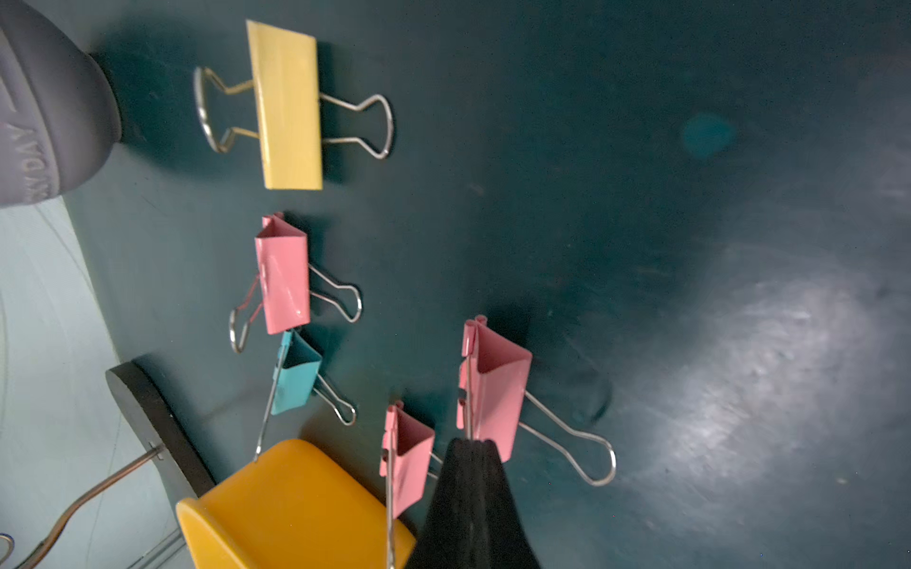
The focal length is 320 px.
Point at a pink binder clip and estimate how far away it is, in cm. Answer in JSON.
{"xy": [283, 275], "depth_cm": 15.6}
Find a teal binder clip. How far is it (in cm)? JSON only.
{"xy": [295, 374], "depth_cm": 17.8}
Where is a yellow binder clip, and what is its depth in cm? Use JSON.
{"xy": [283, 52], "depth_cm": 11.4}
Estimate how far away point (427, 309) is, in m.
0.14
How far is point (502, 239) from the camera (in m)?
0.11
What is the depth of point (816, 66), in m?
0.07
